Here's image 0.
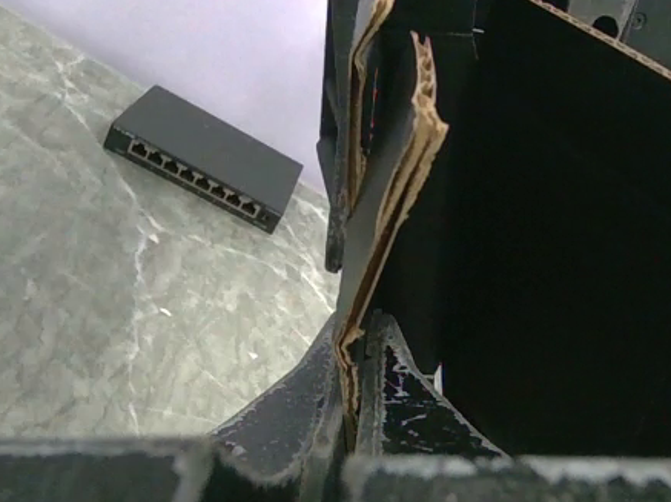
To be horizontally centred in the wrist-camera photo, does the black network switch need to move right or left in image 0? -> right
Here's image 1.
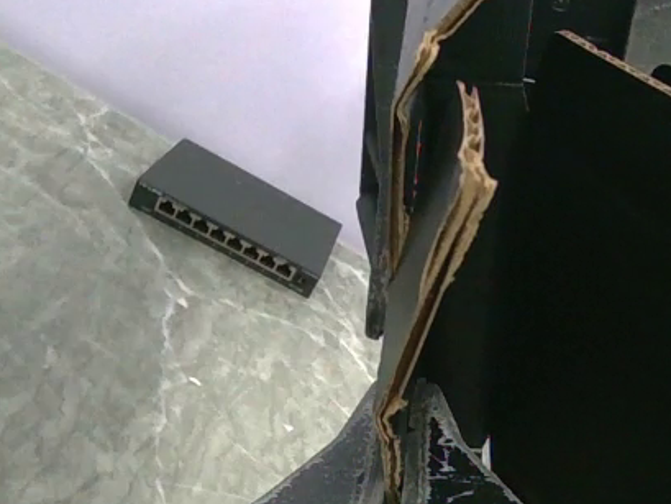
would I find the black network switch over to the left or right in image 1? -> left
